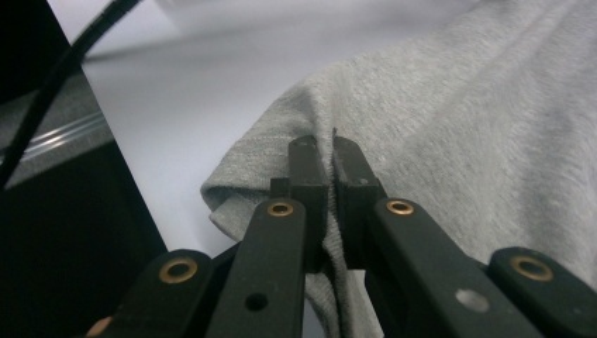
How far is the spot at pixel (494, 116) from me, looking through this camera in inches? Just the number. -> 6.7
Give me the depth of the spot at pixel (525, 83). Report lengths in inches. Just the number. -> 7.6
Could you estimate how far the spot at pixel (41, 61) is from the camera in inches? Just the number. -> 38.2
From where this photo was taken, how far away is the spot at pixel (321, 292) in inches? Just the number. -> 3.3
